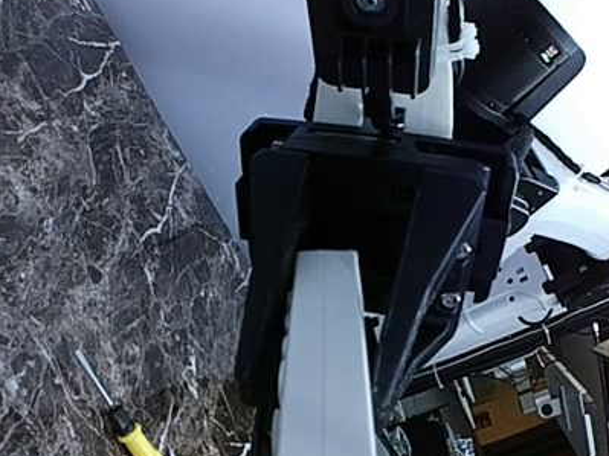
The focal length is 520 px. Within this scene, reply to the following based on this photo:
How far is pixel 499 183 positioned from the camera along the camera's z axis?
0.177 m

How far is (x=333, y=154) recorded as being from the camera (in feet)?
0.556

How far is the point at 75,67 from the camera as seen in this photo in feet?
1.546

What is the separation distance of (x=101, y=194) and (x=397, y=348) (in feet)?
1.238

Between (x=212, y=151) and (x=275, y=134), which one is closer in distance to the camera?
(x=275, y=134)

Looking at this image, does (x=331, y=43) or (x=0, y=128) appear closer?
(x=331, y=43)

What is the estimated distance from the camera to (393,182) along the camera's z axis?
0.558ft

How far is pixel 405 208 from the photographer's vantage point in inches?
6.88

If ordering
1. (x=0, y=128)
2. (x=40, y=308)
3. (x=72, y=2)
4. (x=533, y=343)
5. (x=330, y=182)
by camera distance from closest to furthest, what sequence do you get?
(x=330, y=182) < (x=40, y=308) < (x=0, y=128) < (x=72, y=2) < (x=533, y=343)

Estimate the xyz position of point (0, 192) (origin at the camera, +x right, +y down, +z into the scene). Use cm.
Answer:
(-20.8, -2.5, 31.8)

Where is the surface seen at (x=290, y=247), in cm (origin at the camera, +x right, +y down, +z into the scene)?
(-0.4, 0.6, 14.8)

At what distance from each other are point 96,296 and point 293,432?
321mm

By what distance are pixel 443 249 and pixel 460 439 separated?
13.147 ft

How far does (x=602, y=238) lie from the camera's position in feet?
1.276

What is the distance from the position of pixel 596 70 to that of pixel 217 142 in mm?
539

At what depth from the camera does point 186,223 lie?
579 mm

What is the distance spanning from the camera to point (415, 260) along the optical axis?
142 millimetres

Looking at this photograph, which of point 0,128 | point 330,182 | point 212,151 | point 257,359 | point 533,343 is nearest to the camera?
point 257,359

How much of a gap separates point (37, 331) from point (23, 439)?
74 millimetres

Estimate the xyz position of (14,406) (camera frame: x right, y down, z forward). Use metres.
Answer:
(-0.169, 0.102, 0.259)

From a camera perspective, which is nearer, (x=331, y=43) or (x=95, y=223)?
(x=331, y=43)

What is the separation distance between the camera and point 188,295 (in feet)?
1.689
